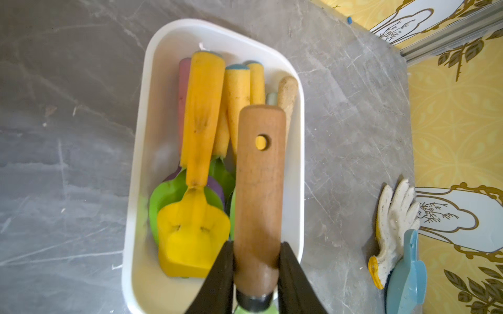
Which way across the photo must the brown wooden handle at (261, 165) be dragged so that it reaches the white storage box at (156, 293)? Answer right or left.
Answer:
Left
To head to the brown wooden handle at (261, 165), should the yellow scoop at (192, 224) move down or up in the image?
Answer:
Up
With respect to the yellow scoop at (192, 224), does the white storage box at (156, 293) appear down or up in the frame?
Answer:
Down
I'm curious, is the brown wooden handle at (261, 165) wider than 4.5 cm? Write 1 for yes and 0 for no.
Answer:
0
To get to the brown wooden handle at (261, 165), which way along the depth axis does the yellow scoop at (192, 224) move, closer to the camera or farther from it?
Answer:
Closer
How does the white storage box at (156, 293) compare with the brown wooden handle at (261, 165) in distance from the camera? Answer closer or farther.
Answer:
Farther
